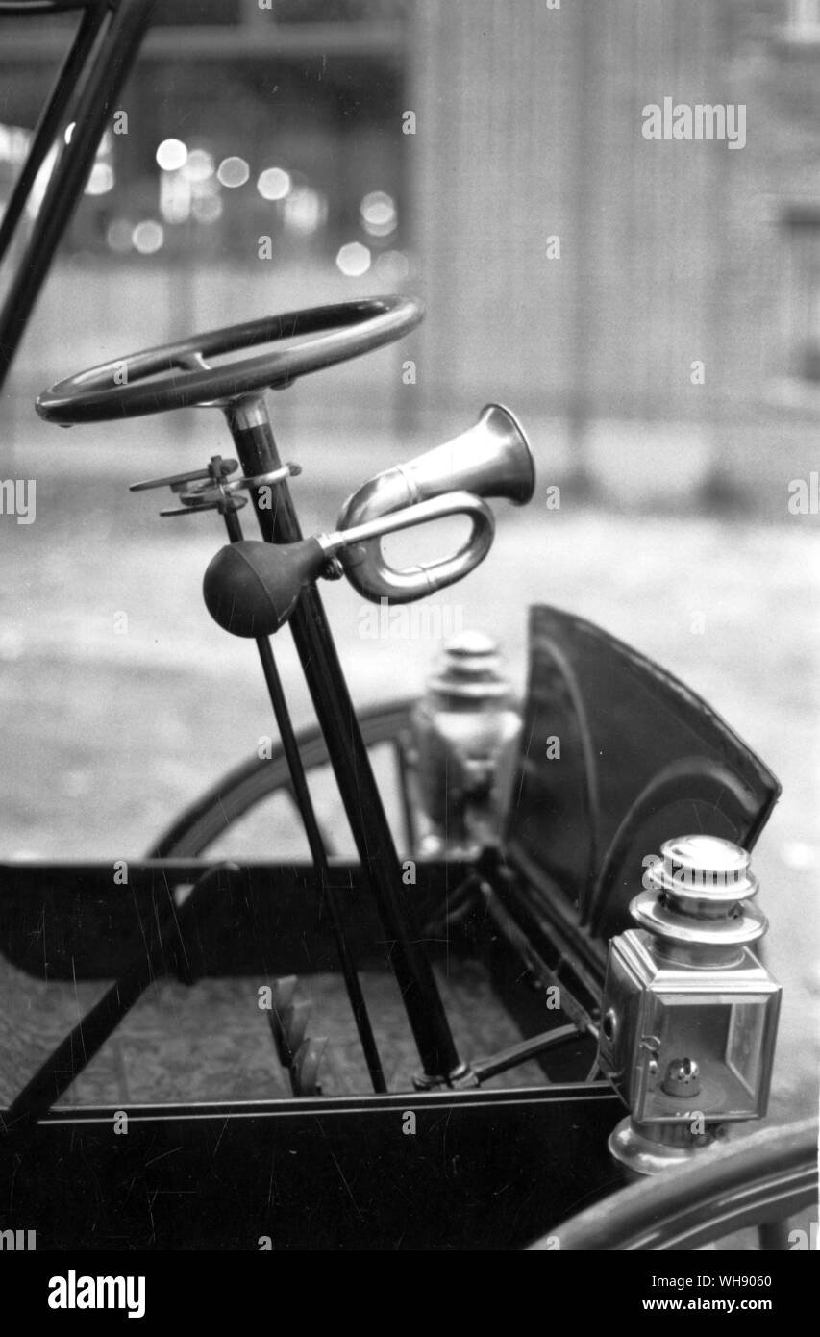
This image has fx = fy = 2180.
<question>Distance of the carriage lamp at 686,1007 from the lens? Report lengths in feet. Roughly is fine.</question>
<answer>It's roughly 6 feet from the lens.</answer>
<question>Depth estimate for the brass horn at 288,567, please. Report lengths in feet. Roughly is fine.</question>
<answer>Its depth is about 6 feet.</answer>
<question>distance from the point at 215,1027 to the carriage lamp at 686,1007? Report lengths in feet. Roughly is fine.</question>
<answer>2 feet</answer>
<question>i need the depth for the horn bell
Report lengths in feet. Roughly is fine.</question>
<answer>Maybe 7 feet.</answer>
<question>Any idea how far the metal rod at 349,761 is from the point at 349,1132? Report lengths in feet. Roughly is fine.</question>
<answer>My estimate is 1 foot.</answer>
<question>Is the lamp body at 466,749 in front of the metal rod at 349,761, as seen from the camera?</question>
<answer>no</answer>
<question>How far from the camera would you say the steering wheel is? Report lengths in feet. Roughly is fine.</question>
<answer>Its depth is about 6 feet.</answer>
